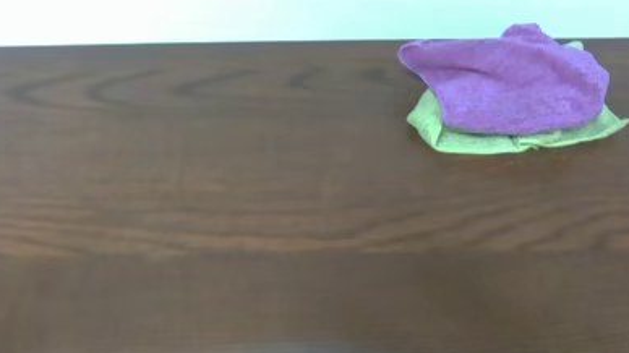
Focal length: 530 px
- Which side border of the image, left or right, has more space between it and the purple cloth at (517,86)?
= left
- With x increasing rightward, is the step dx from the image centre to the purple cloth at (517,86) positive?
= yes
